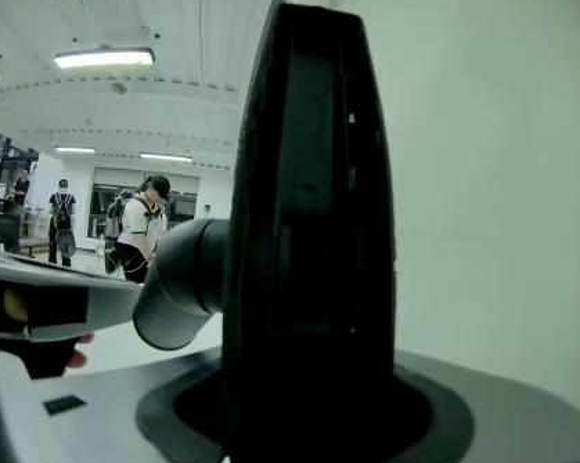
deeper object, the point at (155, 140) vs the point at (450, 87)	the point at (155, 140)
viewer distance to the point at (236, 108)	2.72 m
viewer distance to the point at (215, 108)	3.02 m
direct distance the point at (155, 140)–the point at (400, 65)	5.18 m
the point at (147, 122) depth value	3.44 m
distance the point at (215, 108) to the point at (147, 122)	1.65 m
the point at (220, 108) z-depth	3.02 m
the point at (236, 108) / the point at (220, 108) distance	0.50 m
